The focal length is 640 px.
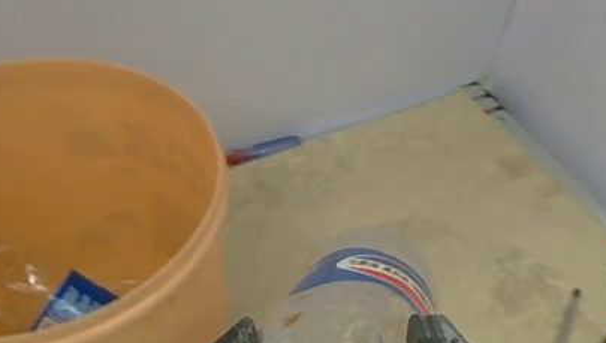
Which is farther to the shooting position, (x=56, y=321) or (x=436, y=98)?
(x=436, y=98)

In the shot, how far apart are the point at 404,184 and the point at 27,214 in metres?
0.40

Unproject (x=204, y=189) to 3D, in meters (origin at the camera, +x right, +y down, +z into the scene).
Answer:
(-0.070, 0.014, 0.479)

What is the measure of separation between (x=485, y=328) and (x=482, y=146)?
0.893 feet

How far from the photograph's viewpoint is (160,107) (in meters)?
0.49

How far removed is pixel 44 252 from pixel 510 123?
0.58 meters

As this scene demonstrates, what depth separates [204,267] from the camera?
0.40 m

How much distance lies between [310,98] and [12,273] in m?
0.38

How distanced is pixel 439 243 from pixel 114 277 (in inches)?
13.09

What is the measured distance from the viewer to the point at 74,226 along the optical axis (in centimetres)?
57.9

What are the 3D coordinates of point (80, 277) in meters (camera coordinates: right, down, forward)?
(-0.170, 0.083, 0.513)

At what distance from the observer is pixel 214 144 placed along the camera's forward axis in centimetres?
43.4

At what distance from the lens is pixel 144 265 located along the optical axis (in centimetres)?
60.4

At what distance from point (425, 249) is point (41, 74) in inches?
15.91

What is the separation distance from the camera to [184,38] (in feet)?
2.17

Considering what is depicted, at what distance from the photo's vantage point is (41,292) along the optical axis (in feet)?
1.82

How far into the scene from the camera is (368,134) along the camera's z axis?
2.671ft

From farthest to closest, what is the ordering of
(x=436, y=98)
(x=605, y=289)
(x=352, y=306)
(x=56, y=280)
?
(x=436, y=98)
(x=605, y=289)
(x=56, y=280)
(x=352, y=306)

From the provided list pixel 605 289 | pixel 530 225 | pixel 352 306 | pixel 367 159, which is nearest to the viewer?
pixel 352 306

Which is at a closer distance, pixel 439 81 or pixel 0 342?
pixel 0 342

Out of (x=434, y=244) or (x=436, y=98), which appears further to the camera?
(x=436, y=98)

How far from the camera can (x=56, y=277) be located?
0.57 m

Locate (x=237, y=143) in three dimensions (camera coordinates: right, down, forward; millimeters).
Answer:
(-75, -32, 780)
